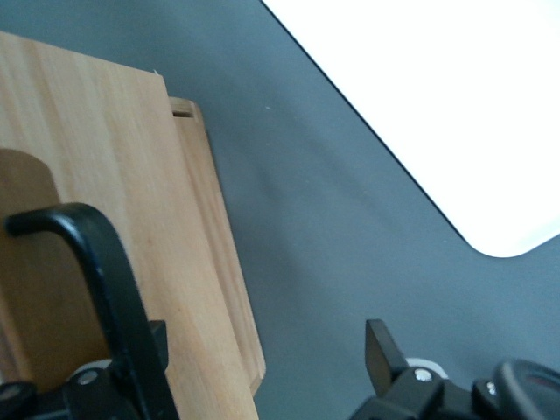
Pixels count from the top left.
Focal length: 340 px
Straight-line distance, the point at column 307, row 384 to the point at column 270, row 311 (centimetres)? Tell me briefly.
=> About 10.6 centimeters.
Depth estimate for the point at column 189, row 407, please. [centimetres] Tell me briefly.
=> Roughly 18.1 centimeters from the viewpoint.
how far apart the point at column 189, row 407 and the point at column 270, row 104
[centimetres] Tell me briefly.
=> Estimated: 28.2 centimeters.
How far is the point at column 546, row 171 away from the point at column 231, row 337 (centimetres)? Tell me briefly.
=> Best guess: 29.7 centimeters.
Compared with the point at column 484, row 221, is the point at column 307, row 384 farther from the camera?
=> Yes.
